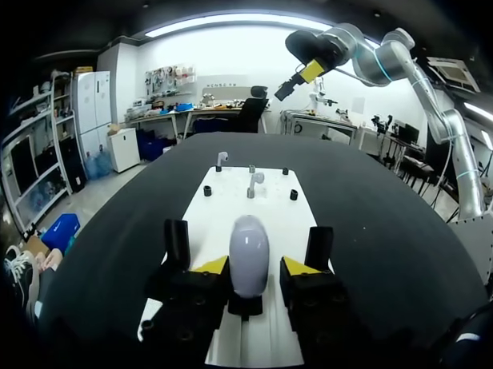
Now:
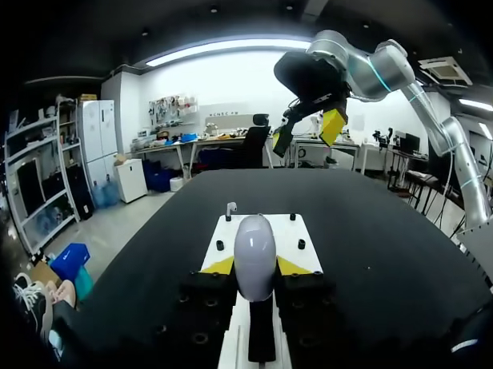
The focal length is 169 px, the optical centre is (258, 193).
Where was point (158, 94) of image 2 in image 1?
[156, 64]
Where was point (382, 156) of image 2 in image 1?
[379, 141]
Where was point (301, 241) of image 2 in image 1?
[293, 191]
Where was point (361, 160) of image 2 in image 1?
[357, 142]
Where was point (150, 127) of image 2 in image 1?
[146, 97]
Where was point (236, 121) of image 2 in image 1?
[233, 93]
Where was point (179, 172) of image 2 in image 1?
[173, 141]
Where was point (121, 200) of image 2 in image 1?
[113, 170]
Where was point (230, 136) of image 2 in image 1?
[226, 106]
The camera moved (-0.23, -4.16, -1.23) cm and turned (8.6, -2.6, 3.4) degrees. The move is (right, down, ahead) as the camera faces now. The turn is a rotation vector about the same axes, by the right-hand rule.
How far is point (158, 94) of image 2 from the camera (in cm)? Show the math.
In image 1: (156, 64)
Lens distortion: too large to triangulate
Depth ~ 261.6 cm
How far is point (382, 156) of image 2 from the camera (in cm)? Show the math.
In image 1: (379, 141)
Lens distortion: too large to triangulate
Depth ~ 293.6 cm
